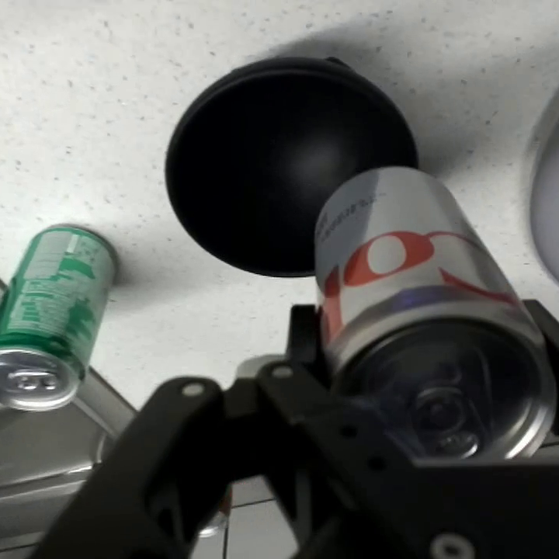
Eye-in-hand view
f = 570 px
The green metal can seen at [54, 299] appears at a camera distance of 0.315 meters.
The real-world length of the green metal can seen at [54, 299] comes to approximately 0.114 meters.
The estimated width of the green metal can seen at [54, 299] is 0.055 meters.
